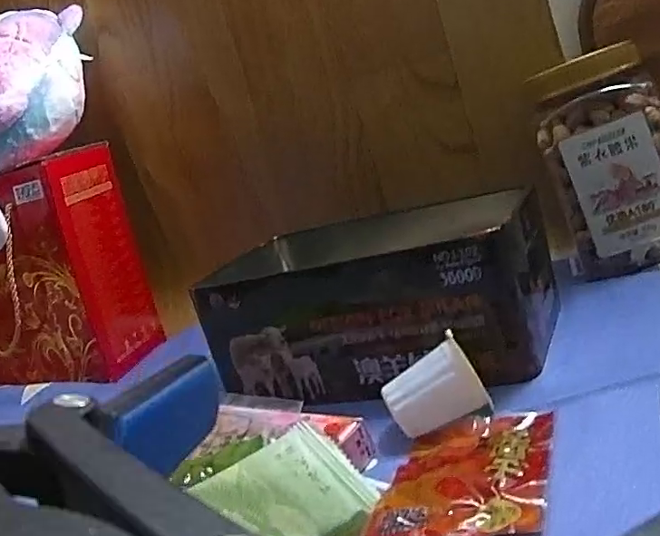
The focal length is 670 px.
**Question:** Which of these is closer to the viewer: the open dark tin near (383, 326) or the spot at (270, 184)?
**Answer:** the open dark tin near (383, 326)

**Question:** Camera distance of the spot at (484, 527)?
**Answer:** Approximately 22.5 centimeters.

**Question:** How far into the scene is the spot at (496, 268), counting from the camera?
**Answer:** It's 32.9 centimeters away.

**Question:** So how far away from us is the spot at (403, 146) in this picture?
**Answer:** 55.8 centimeters or so.

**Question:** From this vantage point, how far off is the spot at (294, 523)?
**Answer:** It's about 25.7 centimeters away.

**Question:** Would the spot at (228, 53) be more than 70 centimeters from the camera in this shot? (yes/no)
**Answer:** No.

